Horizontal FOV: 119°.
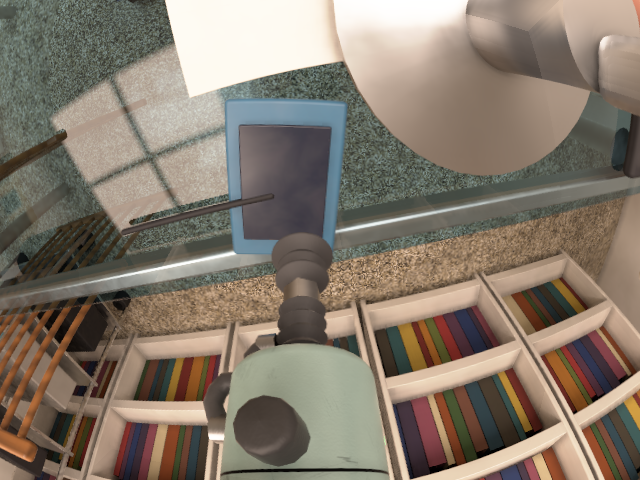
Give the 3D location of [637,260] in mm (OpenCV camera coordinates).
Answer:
(2060, 133, 1235)

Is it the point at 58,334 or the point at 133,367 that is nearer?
the point at 58,334

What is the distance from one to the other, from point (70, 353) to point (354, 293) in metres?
1.89

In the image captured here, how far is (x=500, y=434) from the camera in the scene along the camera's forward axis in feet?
2.88

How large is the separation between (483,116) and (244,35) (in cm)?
24.7

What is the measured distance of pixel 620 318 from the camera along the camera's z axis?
95.4cm

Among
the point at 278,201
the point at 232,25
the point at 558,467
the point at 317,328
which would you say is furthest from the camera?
the point at 558,467

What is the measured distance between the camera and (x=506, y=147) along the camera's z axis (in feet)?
0.95

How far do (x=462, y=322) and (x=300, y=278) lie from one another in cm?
152.1

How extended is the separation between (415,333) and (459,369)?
369 mm

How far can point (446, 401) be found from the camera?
1.07 metres

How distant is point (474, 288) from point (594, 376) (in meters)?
0.78

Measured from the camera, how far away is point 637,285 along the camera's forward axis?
124.1 centimetres

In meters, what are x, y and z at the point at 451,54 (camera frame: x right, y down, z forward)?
(0.121, -0.171, 0.231)

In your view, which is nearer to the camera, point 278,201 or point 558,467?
point 278,201

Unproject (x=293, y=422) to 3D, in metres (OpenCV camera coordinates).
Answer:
(-0.004, 0.030, 0.044)

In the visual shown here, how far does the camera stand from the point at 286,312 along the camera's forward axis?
0.10 m

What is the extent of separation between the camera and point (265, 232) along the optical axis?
339mm

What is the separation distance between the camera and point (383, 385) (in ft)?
3.50

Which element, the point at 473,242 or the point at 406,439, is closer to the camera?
the point at 406,439

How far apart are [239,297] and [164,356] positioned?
0.64m

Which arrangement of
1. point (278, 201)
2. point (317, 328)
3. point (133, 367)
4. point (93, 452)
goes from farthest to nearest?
point (133, 367), point (93, 452), point (278, 201), point (317, 328)

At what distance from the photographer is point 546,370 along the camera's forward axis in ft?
2.98
